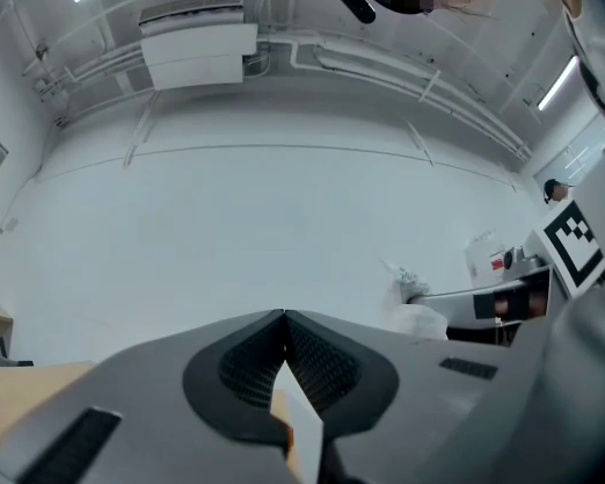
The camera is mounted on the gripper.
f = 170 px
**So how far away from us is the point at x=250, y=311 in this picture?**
74.9 cm

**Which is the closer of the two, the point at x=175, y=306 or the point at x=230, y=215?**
the point at x=175, y=306

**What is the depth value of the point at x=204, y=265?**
77.6 cm

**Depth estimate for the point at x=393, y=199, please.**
114.3 cm

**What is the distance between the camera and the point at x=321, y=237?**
94.1 cm

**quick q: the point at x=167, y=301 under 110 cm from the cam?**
yep

